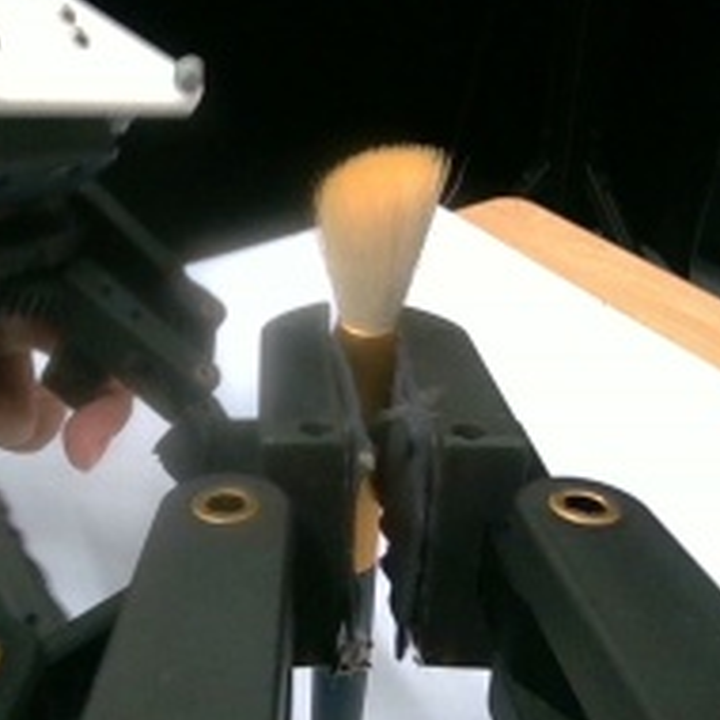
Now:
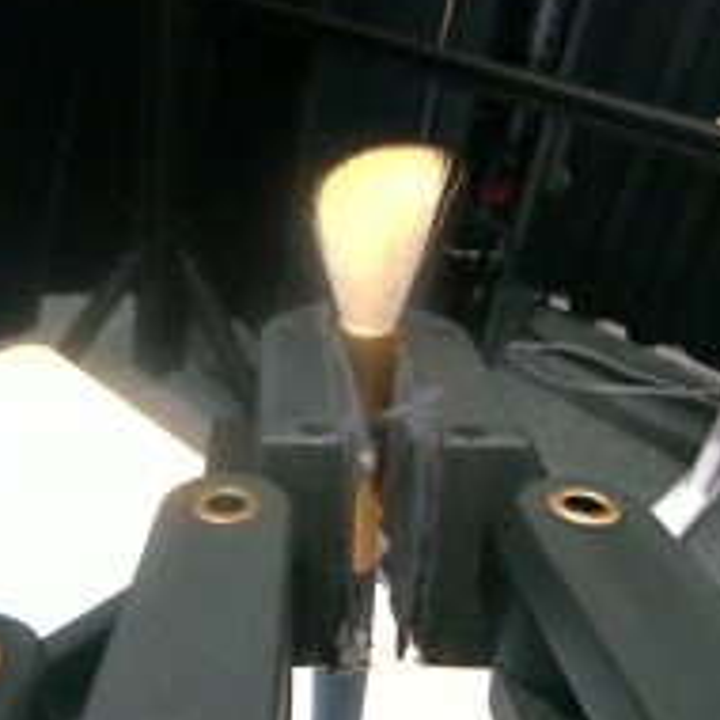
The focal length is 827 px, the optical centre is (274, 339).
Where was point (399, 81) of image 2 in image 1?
out of view
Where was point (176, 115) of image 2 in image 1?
[596, 20]
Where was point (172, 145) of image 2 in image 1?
[589, 53]
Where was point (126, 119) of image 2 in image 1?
[540, 30]
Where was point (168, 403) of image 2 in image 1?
hidden
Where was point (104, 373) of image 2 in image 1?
hidden
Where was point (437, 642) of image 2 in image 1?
on the gripper
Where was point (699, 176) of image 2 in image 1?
out of view
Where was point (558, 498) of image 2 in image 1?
on the gripper
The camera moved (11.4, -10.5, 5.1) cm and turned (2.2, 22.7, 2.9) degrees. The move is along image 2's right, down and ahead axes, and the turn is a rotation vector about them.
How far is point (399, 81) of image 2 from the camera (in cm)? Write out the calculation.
In image 1: out of view, so can't triangulate
Estimated depth ≈ 139.0 cm
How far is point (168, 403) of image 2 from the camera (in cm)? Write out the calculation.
In image 1: hidden, so can't triangulate
Estimated depth ≈ 169.4 cm
